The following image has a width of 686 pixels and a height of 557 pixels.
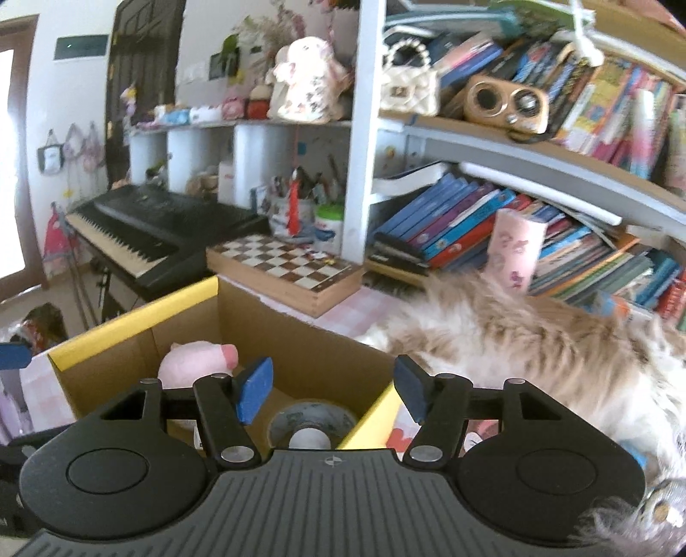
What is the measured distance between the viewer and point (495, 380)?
338 millimetres

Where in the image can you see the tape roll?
(310, 422)

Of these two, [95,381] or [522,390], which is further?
[95,381]

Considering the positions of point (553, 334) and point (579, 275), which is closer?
point (553, 334)

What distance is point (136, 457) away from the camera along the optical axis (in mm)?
47

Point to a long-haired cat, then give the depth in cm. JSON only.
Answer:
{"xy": [535, 351], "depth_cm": 30.9}

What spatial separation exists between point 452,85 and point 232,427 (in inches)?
23.27

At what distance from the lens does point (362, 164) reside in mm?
527

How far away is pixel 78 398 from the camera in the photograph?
21.4cm

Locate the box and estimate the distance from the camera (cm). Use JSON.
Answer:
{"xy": [300, 343], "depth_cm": 29.6}

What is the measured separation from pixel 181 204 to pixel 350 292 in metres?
0.61

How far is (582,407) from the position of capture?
0.876 ft

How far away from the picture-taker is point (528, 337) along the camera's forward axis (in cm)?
31.9

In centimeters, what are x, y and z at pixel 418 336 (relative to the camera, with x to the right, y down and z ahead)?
(11.1, 6.6, 39.8)

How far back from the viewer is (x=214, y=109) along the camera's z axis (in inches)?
31.61

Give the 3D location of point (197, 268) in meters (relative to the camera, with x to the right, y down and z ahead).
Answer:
(-0.270, -0.032, 0.602)

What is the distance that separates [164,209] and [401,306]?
753 millimetres

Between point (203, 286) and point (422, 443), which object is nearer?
point (422, 443)

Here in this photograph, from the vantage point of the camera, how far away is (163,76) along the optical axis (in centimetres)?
121.7

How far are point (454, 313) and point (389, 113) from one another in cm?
34.4
